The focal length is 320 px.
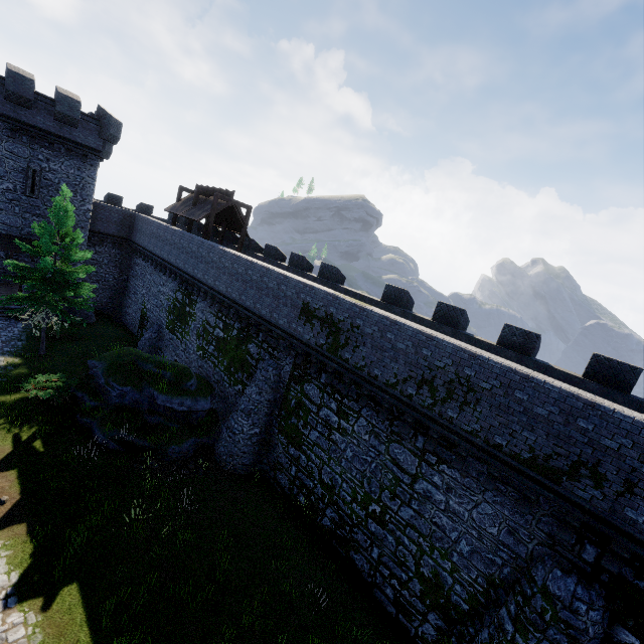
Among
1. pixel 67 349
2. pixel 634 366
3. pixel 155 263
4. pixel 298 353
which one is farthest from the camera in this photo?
pixel 155 263

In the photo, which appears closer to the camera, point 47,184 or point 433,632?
point 433,632

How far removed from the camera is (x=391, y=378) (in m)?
11.9

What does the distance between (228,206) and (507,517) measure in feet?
80.2

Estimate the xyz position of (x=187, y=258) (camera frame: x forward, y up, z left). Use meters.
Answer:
(22.94, 4.55, 9.57)

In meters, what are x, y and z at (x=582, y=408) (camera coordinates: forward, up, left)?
(8.27, -2.21, -6.68)

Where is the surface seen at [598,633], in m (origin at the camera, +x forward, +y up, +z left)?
(7.89, -7.63, -6.77)

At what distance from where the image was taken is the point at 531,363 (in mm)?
12406

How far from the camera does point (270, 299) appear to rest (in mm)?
16703

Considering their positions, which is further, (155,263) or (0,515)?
(155,263)

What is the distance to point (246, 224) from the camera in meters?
24.8

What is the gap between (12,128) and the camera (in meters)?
21.7

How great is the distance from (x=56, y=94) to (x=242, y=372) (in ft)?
76.8

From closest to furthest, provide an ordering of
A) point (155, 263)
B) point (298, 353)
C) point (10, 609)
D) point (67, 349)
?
point (10, 609) → point (298, 353) → point (67, 349) → point (155, 263)

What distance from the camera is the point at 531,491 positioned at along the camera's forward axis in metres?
8.99

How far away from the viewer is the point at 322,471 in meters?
14.5

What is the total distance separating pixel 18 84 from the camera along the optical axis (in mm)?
20766

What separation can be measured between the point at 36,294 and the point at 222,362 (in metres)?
12.2

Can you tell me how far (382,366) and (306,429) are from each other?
5506mm

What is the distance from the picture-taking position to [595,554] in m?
8.35

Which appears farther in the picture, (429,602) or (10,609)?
(429,602)

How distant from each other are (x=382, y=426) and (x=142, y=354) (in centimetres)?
1473

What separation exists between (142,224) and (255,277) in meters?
18.0
